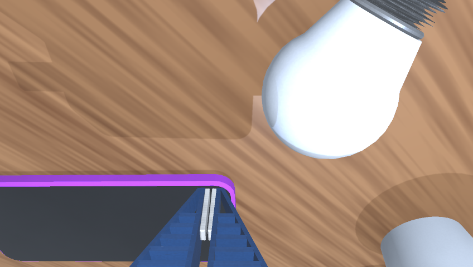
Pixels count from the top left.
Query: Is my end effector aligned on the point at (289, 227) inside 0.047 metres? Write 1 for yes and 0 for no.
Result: 0
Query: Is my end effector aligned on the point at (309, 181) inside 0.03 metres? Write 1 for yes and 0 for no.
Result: 0
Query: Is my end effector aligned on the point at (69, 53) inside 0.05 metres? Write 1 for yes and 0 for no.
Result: 0
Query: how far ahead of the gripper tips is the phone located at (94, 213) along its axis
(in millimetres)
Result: 29 millimetres
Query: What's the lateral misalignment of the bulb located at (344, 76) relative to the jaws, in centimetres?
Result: 4.0 centimetres to the right
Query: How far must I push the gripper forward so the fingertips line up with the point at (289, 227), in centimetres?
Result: 3.6 centimetres
